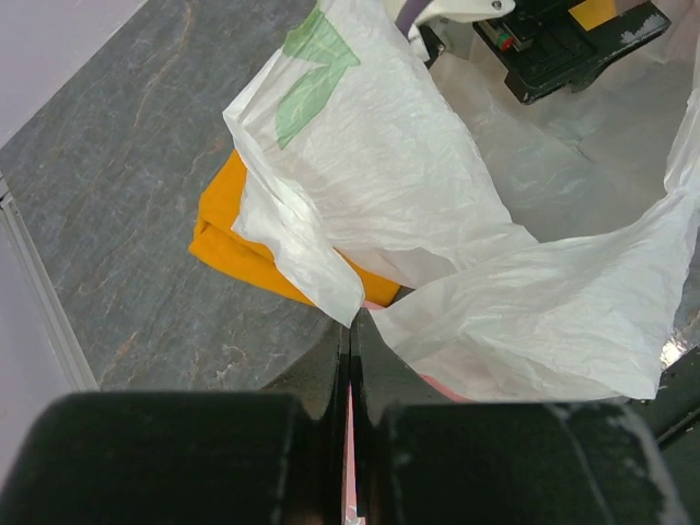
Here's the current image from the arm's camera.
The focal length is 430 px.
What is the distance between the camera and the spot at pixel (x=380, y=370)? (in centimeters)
That's 9.3cm.
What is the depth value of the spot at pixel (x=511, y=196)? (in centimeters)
Approximately 33.5cm.
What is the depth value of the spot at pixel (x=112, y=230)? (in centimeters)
Looks like 49.2cm.
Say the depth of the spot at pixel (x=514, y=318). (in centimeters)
That's 14.7cm.
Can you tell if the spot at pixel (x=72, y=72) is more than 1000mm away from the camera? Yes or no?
no
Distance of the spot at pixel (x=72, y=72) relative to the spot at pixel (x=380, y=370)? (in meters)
0.689m or so.
